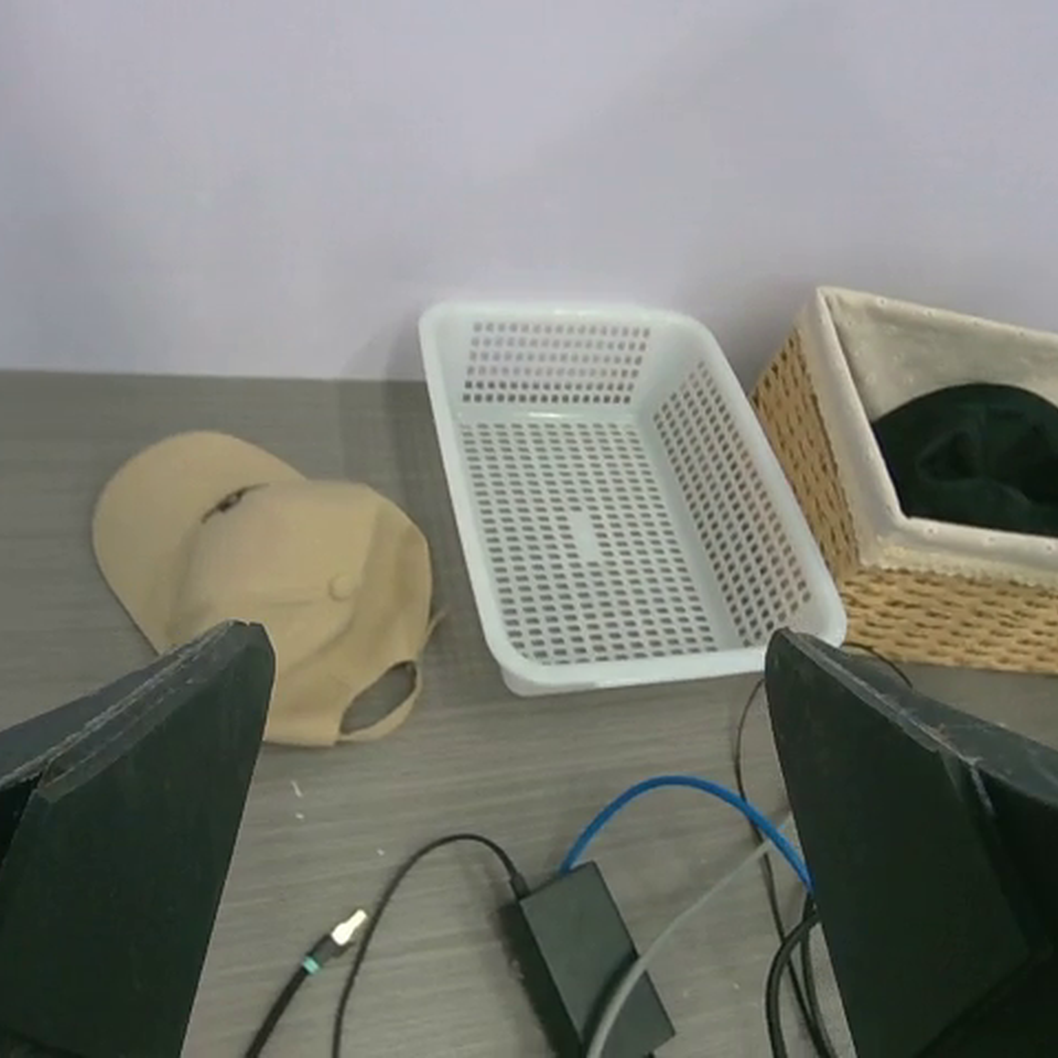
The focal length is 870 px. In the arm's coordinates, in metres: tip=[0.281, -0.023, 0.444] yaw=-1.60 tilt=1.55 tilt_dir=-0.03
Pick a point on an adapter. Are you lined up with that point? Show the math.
Adapter: pixel (569, 937)
Going straight down, the gripper lands at: (345, 1036)
Offset right in the image: about 0.118 m
Offset up in the image: about 0.047 m
Image right, in the arm's axes = (cos(yaw), sin(yaw)) = (cos(-1.60), sin(-1.60)) = (-0.029, -1.000)
Image up, in the arm's axes = (-sin(yaw), cos(yaw)) = (1.000, -0.029)
Move = offset right * image right + offset up * image up = 0.118 * (-0.029, -1.000) + 0.047 * (1.000, -0.029) = (0.044, -0.119) m
New position = tip + move = (0.281, -0.023) + (0.044, -0.119) = (0.325, -0.142) m
Length of the move = sqrt(0.044^2 + (-0.119)^2) = 0.127 m
Lined up (within 0.02 m)? 0.127 >= 0.02, so no
